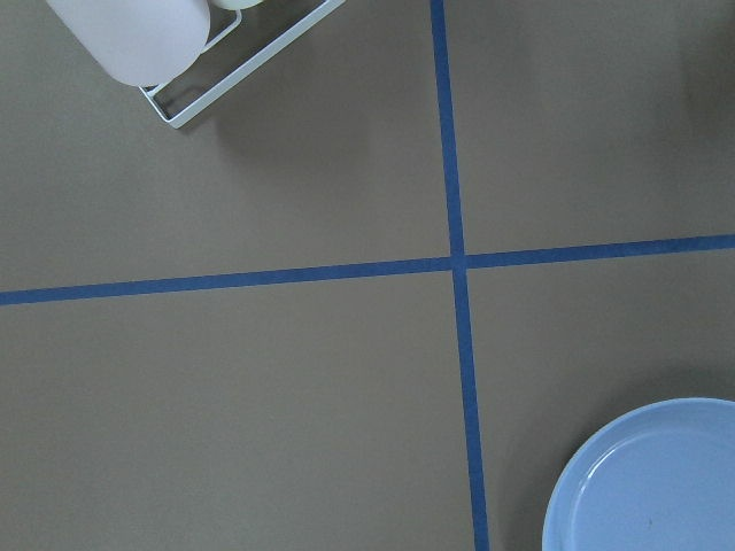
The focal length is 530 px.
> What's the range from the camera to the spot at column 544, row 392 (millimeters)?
375
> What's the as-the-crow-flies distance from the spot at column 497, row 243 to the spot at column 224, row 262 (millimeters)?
202
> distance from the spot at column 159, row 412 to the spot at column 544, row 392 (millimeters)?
282
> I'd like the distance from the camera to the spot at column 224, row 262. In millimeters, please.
400
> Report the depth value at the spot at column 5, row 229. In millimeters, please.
418
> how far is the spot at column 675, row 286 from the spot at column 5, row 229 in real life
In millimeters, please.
503
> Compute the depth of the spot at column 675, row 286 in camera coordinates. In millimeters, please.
371
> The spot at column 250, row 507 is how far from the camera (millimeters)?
389
